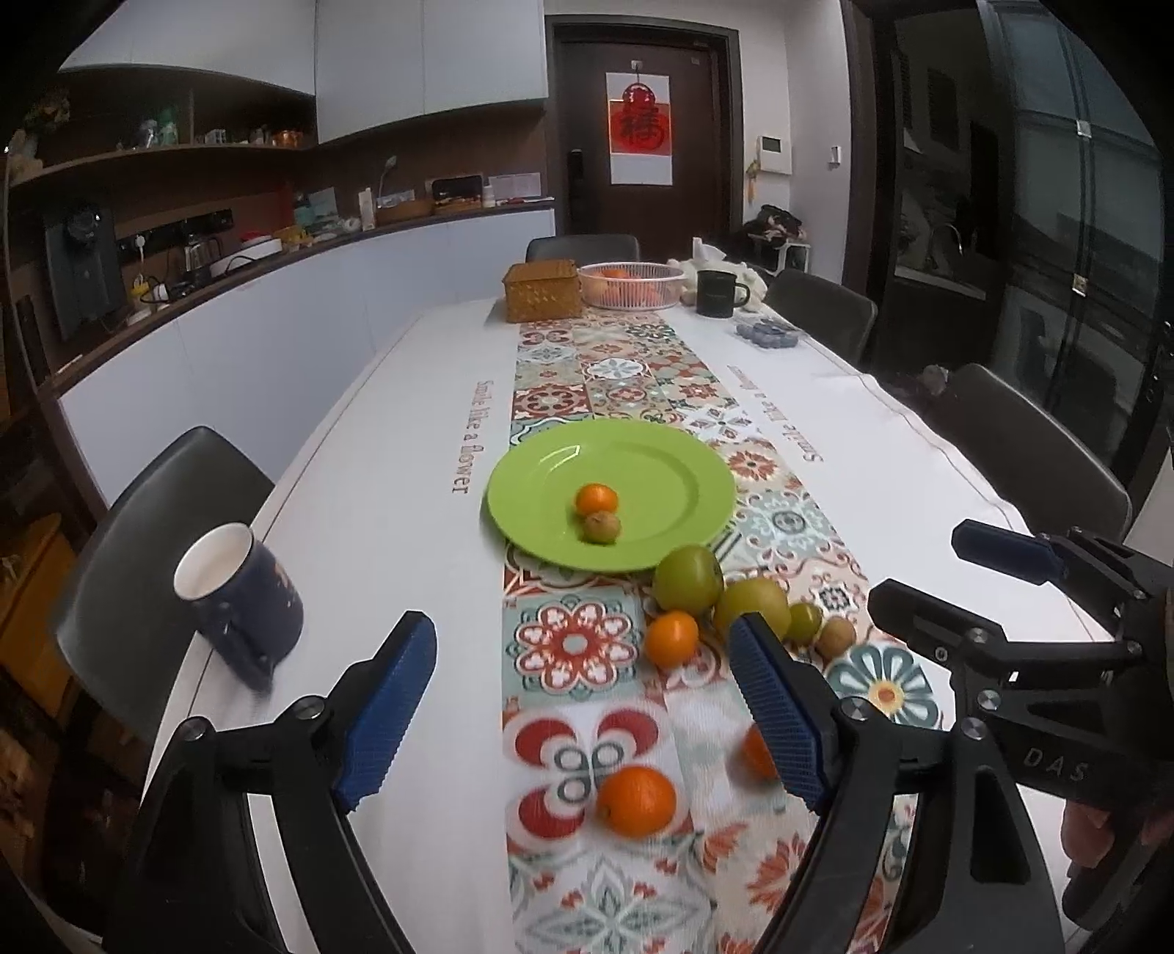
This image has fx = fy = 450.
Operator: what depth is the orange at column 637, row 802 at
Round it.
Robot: 18 cm
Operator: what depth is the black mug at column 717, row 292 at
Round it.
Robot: 87 cm
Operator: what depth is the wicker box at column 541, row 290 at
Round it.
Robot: 87 cm
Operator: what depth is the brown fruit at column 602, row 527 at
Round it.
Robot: 35 cm
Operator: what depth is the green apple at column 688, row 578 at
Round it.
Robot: 28 cm
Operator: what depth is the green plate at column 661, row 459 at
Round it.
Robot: 45 cm
